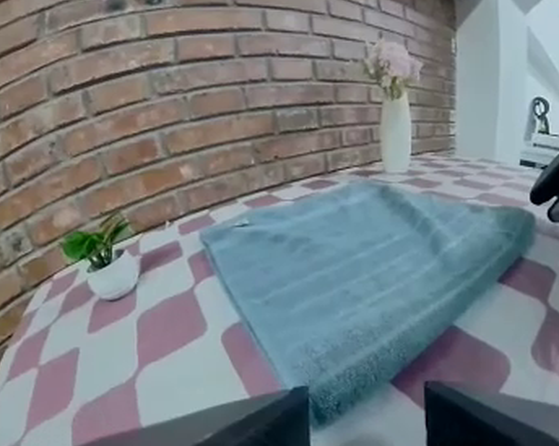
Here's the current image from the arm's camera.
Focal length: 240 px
the spot at pixel [316, 41] compared to the spot at pixel [459, 359], nearer	The spot at pixel [459, 359]
the spot at pixel [442, 258] compared to the spot at pixel [416, 237], nearer	The spot at pixel [442, 258]
the spot at pixel [379, 44] compared to the spot at pixel [252, 320], nearer	The spot at pixel [252, 320]
depth of the spot at pixel [275, 326]	7.0 inches
